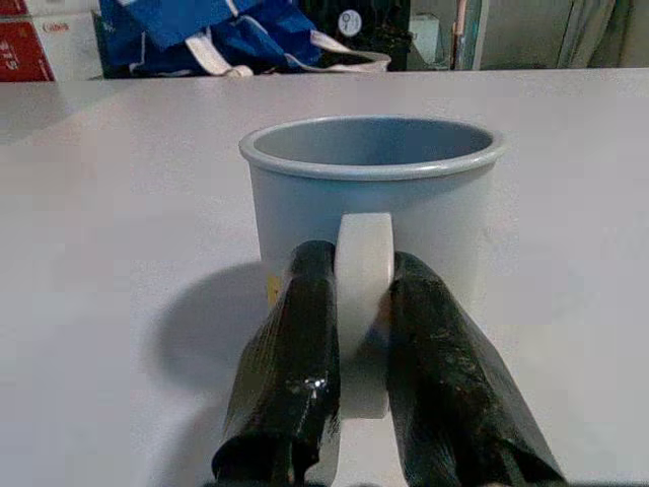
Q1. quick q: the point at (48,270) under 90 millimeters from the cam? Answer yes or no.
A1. no

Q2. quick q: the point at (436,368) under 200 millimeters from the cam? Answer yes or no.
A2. yes

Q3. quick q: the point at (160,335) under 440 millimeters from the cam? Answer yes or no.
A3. yes

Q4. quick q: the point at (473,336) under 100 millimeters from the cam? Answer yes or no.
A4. yes

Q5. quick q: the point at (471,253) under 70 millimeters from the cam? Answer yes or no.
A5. no

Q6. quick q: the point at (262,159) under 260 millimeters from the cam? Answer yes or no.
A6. yes

